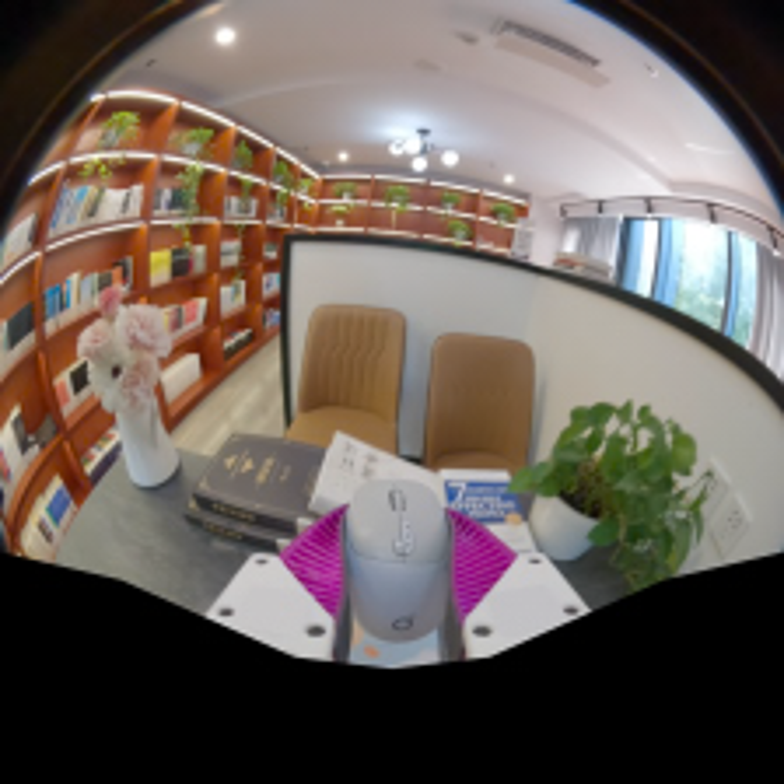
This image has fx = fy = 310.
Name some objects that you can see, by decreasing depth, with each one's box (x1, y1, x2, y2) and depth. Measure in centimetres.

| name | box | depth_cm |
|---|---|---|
| green potted plant | [448, 220, 472, 242] | 398.9 |
| green potted plant | [385, 186, 410, 228] | 383.3 |
| green potted plant | [441, 192, 462, 214] | 381.8 |
| green potted plant | [490, 203, 518, 224] | 378.5 |
| gray curtain | [560, 217, 623, 270] | 308.5 |
| ceiling light fixture | [388, 130, 458, 172] | 185.3 |
| green potted plant | [231, 140, 252, 172] | 174.4 |
| brown leather chair | [287, 304, 406, 455] | 124.5 |
| brown leather chair | [424, 332, 536, 476] | 102.9 |
| black hardcover book | [192, 434, 326, 536] | 42.7 |
| white vase | [116, 399, 178, 486] | 40.7 |
| black hardcover book | [186, 500, 294, 553] | 37.2 |
| white vase | [528, 497, 598, 560] | 36.8 |
| pink flower | [119, 354, 158, 413] | 32.1 |
| pink flower | [116, 304, 172, 357] | 28.9 |

